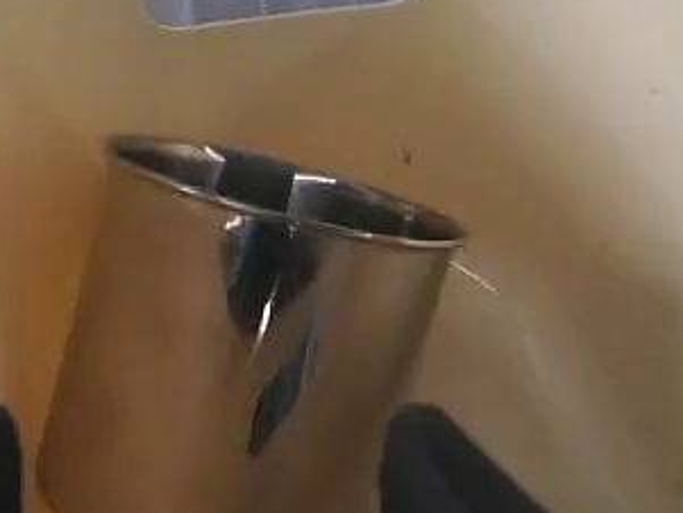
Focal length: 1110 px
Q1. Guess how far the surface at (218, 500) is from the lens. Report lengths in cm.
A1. 20.8

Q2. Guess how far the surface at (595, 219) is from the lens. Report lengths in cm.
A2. 31.2

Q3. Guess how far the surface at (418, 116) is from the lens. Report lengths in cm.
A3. 32.6

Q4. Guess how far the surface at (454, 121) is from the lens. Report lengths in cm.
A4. 32.6

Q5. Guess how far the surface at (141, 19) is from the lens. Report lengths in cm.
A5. 27.8

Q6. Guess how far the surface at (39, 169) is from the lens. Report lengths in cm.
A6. 26.8

